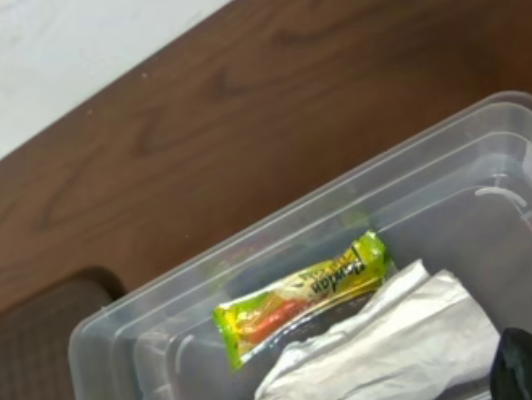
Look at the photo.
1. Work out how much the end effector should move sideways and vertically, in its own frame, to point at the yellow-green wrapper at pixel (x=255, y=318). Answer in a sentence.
You'd move 1.8 centimeters to the right and 16.9 centimeters down.
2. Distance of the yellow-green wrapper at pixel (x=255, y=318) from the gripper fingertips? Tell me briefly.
28.0 centimeters in a straight line.
